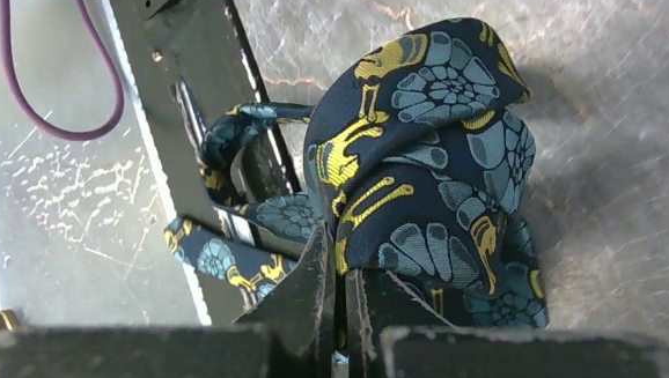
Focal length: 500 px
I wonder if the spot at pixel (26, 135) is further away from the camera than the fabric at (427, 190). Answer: yes
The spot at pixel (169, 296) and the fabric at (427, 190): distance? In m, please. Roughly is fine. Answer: approx. 0.34m
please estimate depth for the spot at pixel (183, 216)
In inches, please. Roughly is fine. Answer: approx. 15in
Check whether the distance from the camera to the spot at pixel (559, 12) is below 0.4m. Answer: yes
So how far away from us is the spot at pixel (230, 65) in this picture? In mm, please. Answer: approx. 356mm
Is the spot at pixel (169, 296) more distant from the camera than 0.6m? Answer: no
